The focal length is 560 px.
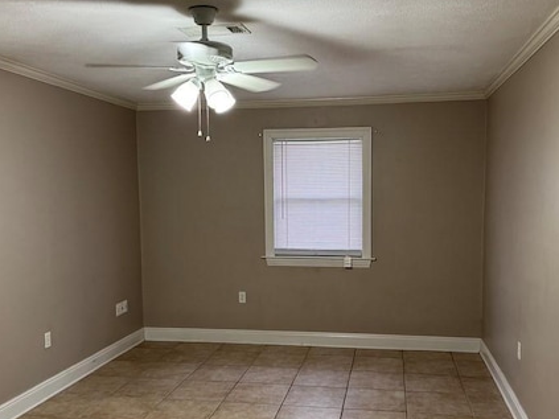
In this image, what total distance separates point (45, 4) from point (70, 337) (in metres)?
2.67

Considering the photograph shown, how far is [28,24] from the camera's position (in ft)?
9.53

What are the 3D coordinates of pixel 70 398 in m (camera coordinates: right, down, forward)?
(-1.53, 1.39, 4.04)

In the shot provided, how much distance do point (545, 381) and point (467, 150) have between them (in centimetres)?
251

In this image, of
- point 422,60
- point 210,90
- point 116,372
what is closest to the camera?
point 210,90

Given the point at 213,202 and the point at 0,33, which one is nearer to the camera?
the point at 0,33

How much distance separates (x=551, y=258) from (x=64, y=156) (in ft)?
11.2

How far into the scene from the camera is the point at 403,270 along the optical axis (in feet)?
16.8

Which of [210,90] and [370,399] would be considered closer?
[210,90]

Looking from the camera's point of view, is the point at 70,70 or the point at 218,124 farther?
the point at 218,124

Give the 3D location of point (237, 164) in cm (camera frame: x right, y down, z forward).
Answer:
(-40, -42, 536)

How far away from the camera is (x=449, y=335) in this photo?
5.08 m

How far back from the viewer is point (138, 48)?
338cm

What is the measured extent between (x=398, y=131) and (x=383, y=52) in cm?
165

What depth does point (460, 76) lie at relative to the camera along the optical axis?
167 inches

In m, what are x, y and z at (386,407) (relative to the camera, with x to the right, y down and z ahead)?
(0.74, 1.37, 3.78)

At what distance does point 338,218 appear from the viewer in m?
5.23

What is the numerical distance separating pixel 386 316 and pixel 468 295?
2.52 feet

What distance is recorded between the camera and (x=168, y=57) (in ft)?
11.8

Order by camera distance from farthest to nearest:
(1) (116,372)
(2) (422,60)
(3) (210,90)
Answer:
(1) (116,372), (2) (422,60), (3) (210,90)

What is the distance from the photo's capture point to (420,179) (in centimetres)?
506

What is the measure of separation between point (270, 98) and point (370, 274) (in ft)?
6.10

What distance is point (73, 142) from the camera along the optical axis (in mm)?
4421
